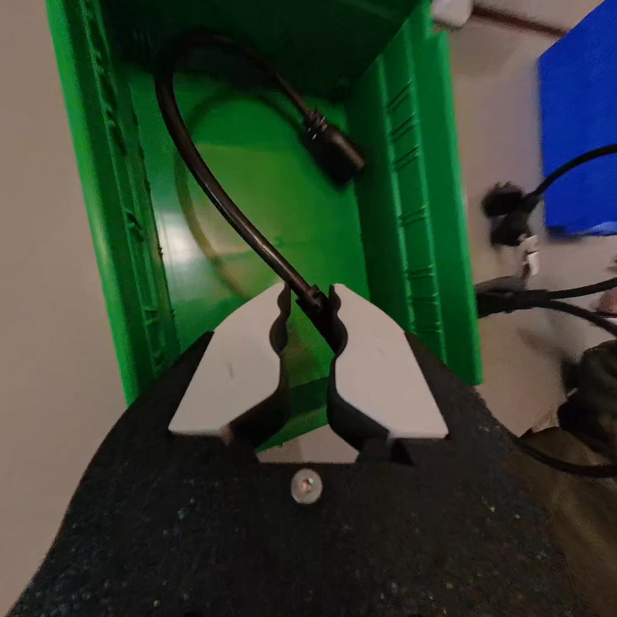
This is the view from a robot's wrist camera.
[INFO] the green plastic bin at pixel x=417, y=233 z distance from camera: 207 mm
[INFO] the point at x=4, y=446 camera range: 162 mm
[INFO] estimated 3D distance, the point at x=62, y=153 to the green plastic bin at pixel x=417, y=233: 257 mm
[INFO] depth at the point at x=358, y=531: 44 mm
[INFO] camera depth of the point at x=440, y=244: 194 mm
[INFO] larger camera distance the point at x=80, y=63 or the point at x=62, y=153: the point at x=62, y=153
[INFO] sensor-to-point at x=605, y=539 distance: 285 mm
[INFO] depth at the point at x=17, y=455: 164 mm
